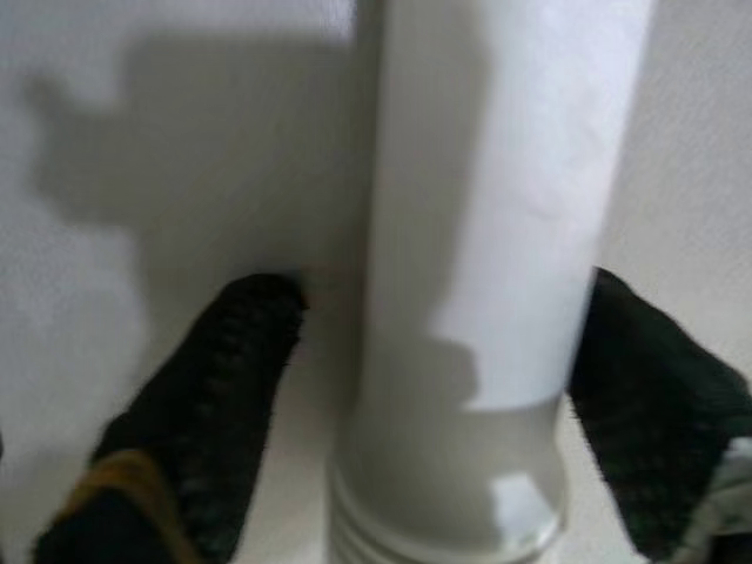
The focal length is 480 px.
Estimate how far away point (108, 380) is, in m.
0.103
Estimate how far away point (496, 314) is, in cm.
6.8
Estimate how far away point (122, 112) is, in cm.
7.9
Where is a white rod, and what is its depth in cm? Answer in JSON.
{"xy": [508, 94], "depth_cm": 5.8}
